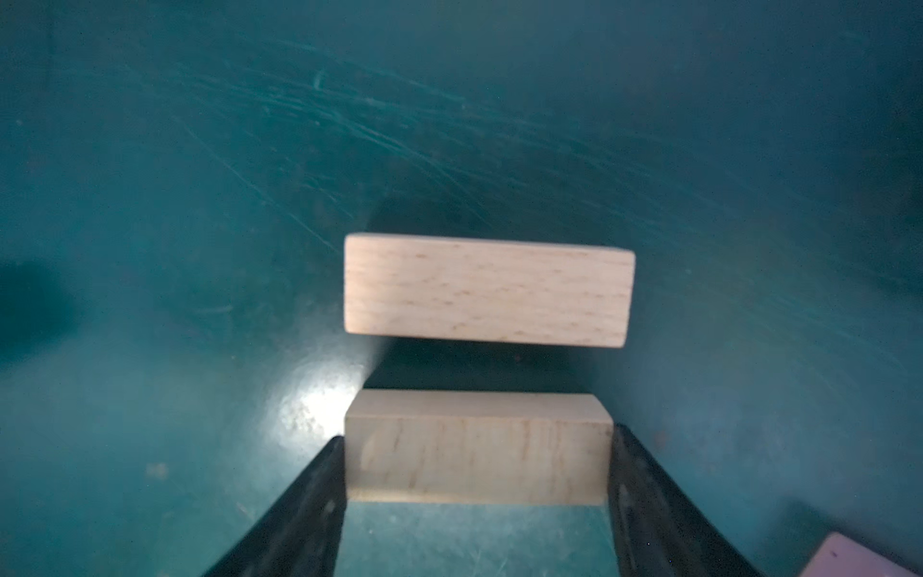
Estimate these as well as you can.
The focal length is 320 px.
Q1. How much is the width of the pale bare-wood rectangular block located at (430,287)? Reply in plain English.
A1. Measured across, the pale bare-wood rectangular block located at (430,287) comes to 2.4cm.

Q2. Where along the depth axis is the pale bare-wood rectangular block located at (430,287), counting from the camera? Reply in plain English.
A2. The depth of the pale bare-wood rectangular block located at (430,287) is 8.3cm.

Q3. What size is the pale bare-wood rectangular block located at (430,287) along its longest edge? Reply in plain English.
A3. The longest side of the pale bare-wood rectangular block located at (430,287) is approximately 7.4cm.

